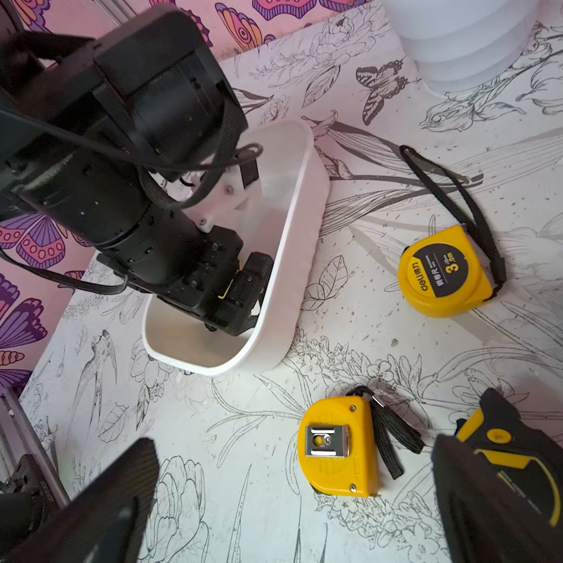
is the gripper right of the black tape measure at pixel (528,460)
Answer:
nope
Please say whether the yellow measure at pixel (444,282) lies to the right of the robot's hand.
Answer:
yep
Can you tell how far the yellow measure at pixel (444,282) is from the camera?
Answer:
21.8 centimeters
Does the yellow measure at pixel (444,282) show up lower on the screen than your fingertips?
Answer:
nope
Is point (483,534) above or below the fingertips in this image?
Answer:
below
